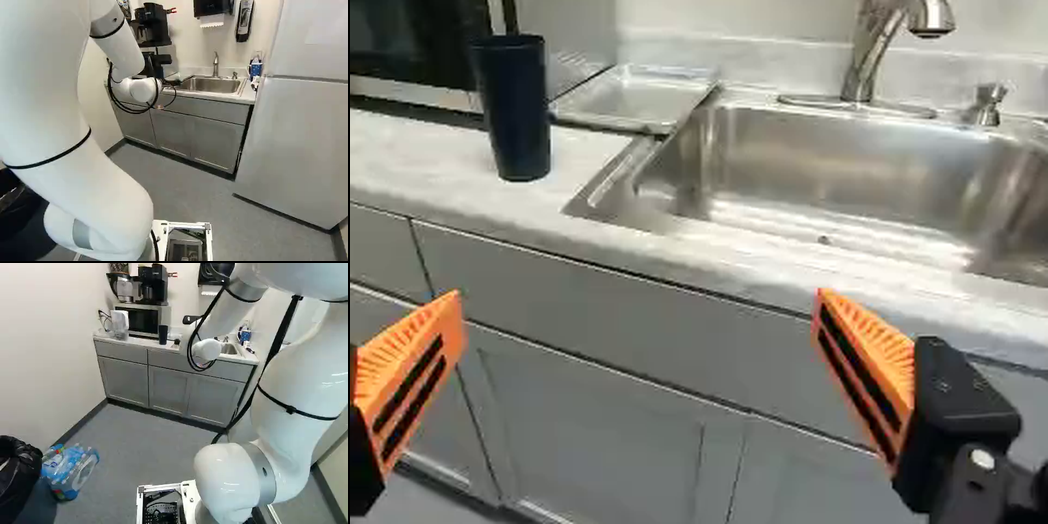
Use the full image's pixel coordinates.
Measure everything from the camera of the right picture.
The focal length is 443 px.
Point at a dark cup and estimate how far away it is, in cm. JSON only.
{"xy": [516, 107], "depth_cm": 51.5}
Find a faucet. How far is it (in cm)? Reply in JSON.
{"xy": [877, 37], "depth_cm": 68.1}
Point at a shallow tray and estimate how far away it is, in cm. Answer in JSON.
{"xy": [636, 101], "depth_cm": 82.1}
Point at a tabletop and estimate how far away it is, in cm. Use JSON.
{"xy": [441, 178], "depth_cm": 57.9}
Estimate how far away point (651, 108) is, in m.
0.782
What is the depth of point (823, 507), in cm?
56.1
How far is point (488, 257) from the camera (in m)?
0.545
